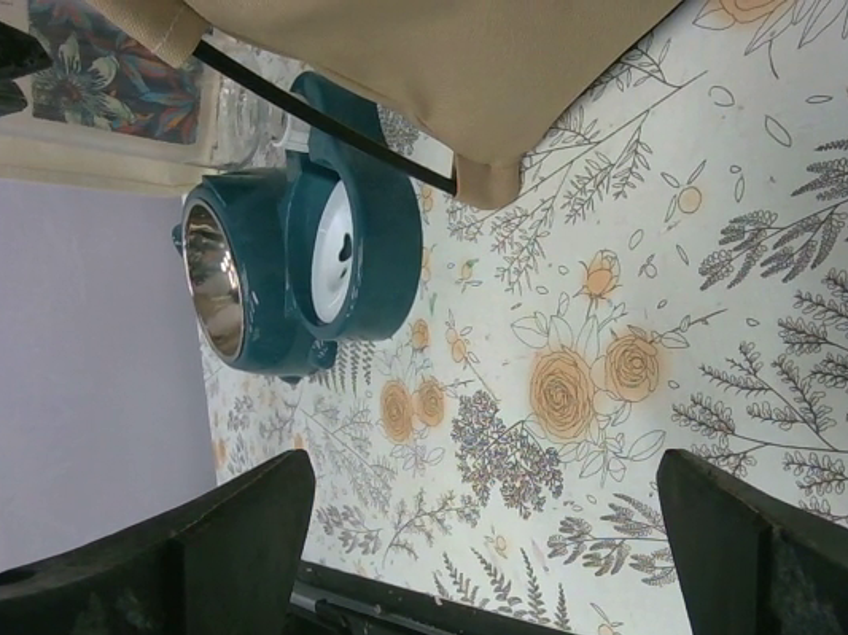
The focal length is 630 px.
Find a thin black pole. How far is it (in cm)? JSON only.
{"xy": [207, 54], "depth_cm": 19.2}
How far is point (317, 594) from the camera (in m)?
0.53
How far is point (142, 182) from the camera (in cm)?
61.4
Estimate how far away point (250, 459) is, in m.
0.64
